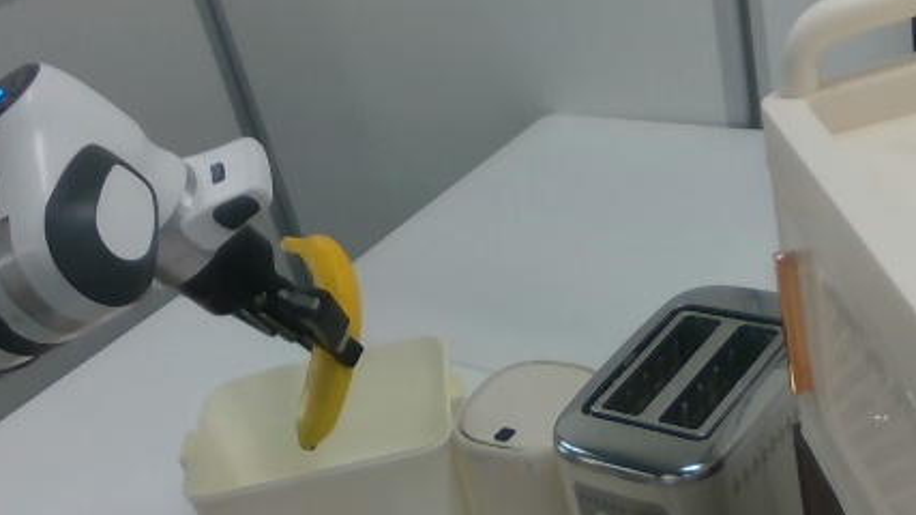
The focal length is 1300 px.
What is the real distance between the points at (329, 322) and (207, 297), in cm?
9.8
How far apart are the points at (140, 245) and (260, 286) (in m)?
0.154
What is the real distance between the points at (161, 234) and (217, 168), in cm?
6.7
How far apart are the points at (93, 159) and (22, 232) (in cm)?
7.0
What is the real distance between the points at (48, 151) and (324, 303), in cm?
24.7
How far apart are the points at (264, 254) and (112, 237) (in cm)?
17.9
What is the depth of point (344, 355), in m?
1.087
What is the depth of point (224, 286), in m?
0.985
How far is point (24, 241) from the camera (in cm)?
82.5
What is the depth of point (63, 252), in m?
0.820
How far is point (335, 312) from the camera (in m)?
1.035
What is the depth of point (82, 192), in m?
0.837
